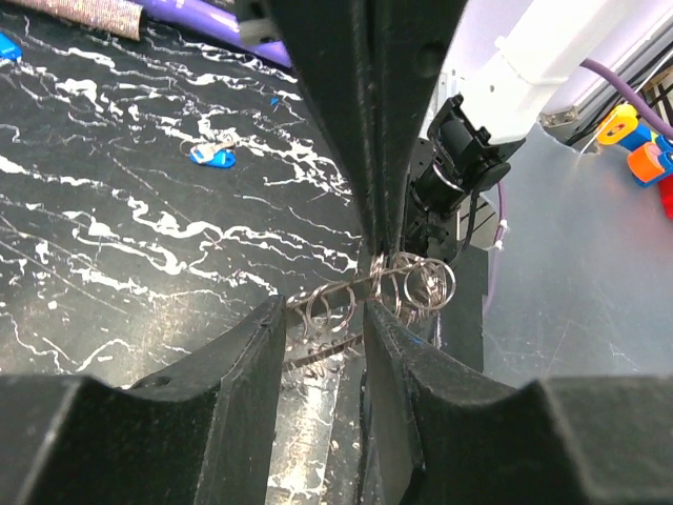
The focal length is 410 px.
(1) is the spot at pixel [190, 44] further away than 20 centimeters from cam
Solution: yes
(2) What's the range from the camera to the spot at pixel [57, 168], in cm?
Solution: 40.1 centimeters
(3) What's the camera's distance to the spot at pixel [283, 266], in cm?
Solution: 42.4 centimeters
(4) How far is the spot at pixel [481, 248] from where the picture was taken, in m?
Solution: 0.516 meters
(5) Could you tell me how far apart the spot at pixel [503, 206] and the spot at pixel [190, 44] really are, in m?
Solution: 0.469 meters
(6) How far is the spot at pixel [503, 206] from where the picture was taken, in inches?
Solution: 21.8 inches
